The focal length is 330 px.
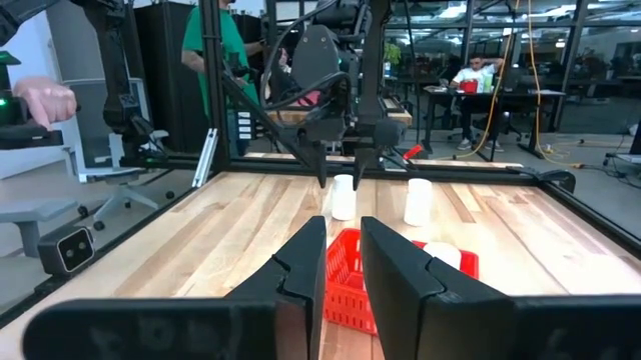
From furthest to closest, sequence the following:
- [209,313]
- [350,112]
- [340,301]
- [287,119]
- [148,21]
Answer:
1. [148,21]
2. [287,119]
3. [350,112]
4. [340,301]
5. [209,313]

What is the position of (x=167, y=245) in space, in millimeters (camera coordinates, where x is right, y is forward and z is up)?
(-218, 468, -94)

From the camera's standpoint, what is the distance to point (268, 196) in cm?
65.5

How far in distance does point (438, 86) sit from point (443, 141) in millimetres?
654

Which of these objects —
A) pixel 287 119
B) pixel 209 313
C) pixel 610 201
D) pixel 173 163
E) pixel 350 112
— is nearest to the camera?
pixel 209 313

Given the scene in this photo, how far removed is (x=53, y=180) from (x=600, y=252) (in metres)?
3.706

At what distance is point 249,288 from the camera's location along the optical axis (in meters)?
0.061

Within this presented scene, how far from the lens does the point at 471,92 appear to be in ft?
11.234

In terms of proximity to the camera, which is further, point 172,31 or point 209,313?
point 172,31

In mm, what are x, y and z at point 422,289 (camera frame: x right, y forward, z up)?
(20, 63, -21)

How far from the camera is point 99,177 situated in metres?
2.195

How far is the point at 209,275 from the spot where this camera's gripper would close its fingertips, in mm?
342

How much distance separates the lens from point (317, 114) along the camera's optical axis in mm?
437

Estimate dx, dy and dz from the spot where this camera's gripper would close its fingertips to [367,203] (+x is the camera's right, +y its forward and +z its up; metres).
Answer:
(0.081, 0.516, -0.025)

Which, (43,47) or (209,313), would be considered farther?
(43,47)

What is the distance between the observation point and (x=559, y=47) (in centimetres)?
369.9

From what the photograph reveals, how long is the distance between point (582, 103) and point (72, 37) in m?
5.781

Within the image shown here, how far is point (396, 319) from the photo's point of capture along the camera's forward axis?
7.6 cm

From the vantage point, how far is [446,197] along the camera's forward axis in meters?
0.654

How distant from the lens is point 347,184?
21.09 inches

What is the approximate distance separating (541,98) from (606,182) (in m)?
1.141

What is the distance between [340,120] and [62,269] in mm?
377

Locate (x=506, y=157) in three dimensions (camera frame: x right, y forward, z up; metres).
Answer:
(1.949, 3.375, 0.241)

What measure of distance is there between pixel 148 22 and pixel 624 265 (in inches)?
138.41

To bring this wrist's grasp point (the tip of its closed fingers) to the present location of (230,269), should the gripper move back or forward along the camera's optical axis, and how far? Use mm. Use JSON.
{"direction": "forward", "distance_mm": 308}

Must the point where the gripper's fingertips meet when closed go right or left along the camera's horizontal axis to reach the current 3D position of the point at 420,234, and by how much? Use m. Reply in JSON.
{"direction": "right", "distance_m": 0.147}
